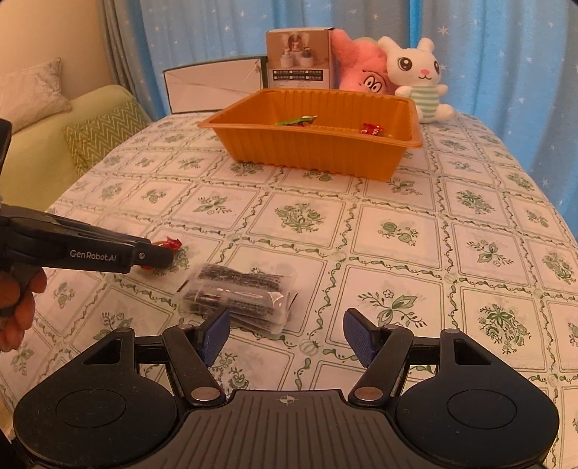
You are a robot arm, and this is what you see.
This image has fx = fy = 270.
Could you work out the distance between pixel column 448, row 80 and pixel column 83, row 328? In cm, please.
85.8 centimetres
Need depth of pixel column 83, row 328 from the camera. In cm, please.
19.0 centimetres
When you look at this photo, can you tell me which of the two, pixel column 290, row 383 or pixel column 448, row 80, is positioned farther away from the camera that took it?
pixel column 448, row 80
